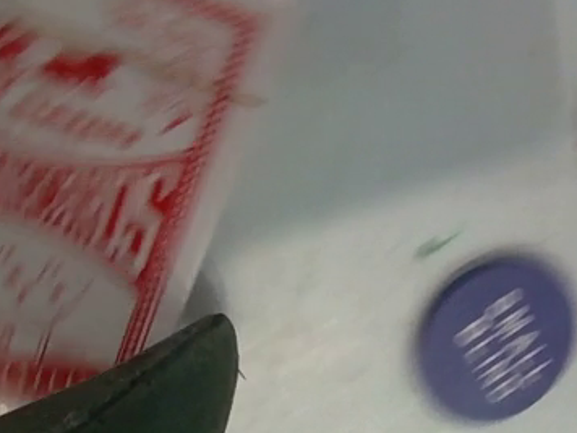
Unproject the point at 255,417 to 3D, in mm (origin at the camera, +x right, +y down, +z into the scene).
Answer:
(-7, 47, 166)

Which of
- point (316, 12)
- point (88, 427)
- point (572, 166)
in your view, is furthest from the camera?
point (572, 166)

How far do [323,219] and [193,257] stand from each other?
0.03 m

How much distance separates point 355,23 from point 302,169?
0.03 metres

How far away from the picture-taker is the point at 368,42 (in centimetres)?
14.3

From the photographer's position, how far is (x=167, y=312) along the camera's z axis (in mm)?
151

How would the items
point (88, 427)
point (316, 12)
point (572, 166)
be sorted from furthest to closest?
point (572, 166) > point (316, 12) > point (88, 427)

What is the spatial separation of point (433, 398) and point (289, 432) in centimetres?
3.7

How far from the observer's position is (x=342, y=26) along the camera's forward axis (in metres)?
0.14

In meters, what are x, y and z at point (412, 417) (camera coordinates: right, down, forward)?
(0.032, 0.052, 0.177)

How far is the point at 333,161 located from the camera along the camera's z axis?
15.0 cm

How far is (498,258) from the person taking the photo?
167 millimetres

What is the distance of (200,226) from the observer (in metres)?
0.15

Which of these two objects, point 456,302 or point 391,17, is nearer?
point 391,17

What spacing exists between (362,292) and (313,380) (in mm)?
24

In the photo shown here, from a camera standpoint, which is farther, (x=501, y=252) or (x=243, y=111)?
(x=501, y=252)

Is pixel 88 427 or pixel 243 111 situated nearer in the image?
pixel 88 427

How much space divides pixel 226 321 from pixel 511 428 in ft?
0.30

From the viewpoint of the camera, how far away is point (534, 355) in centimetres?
17.7

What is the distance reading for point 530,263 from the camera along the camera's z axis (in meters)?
0.17

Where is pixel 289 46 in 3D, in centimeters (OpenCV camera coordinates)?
(0.1, -3.3, 14.1)

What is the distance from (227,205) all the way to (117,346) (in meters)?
0.04

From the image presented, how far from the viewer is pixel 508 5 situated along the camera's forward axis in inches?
5.77
